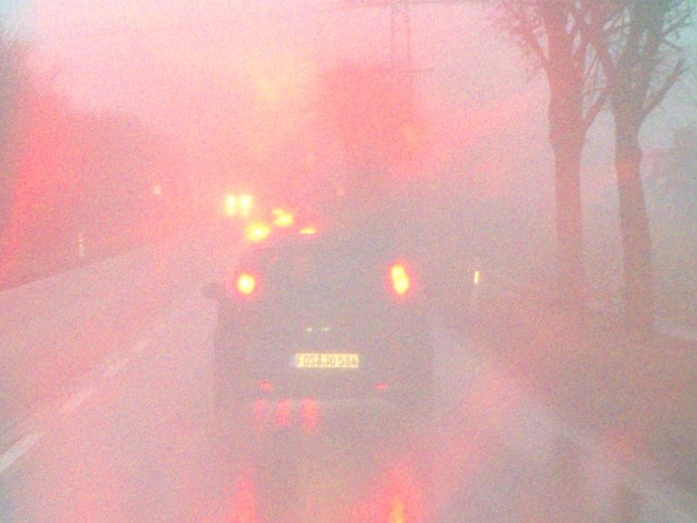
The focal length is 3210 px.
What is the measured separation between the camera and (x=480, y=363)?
75.3ft

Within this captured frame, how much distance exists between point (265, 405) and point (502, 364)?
172cm

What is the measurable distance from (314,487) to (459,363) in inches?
53.4

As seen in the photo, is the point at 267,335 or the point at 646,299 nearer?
the point at 267,335

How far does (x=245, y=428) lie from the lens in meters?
22.9

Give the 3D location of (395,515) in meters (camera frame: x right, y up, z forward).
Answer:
(0.34, -1.80, 22.95)

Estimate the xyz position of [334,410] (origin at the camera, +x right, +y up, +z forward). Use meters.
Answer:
(-0.10, -1.06, 23.00)

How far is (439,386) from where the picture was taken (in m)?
23.0

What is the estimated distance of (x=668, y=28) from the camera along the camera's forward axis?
4371cm

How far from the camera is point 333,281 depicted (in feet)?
75.7

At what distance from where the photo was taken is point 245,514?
2298 cm

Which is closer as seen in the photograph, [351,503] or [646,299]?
[351,503]

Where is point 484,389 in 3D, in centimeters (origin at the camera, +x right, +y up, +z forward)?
(97, -90, 2288)

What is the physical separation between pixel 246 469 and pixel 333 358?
1.01m

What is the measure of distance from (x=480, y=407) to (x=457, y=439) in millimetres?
286

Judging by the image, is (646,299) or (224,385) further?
(646,299)

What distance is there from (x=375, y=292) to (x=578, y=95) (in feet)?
118

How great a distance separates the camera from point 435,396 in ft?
75.4

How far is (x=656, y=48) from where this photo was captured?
4400cm

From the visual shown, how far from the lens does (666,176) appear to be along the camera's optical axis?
43872 millimetres

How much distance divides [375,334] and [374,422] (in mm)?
617
